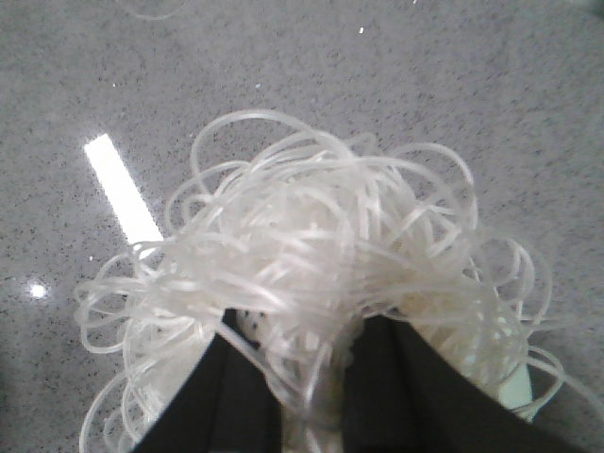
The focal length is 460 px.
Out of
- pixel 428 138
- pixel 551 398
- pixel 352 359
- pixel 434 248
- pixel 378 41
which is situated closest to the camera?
pixel 352 359

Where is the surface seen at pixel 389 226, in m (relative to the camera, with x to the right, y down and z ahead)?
(0.023, 0.003, 0.119)

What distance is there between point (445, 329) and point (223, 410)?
0.069m

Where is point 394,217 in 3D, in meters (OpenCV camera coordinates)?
(0.026, 0.001, 0.124)

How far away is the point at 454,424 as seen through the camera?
0.069 metres

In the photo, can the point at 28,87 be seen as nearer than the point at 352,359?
No

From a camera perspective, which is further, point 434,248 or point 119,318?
point 119,318

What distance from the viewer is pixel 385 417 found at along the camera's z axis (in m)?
0.076

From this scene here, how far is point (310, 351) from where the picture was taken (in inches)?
3.68

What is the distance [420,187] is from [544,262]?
0.107 metres

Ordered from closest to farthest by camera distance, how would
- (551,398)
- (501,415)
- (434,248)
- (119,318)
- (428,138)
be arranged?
(501,415)
(434,248)
(551,398)
(119,318)
(428,138)

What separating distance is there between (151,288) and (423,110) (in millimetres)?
357

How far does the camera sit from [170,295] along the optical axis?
0.397ft

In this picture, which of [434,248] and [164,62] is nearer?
[434,248]

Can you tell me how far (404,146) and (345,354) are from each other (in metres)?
0.335

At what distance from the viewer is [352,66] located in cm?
47.6

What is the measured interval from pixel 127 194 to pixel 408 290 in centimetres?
38.9

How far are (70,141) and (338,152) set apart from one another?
0.446m

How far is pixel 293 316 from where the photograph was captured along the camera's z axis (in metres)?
0.097

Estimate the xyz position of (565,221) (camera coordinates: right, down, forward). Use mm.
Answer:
(198, 4, 348)

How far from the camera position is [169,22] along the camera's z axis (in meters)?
0.581

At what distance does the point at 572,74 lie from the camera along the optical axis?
0.419 metres

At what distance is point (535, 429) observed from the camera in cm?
6.9
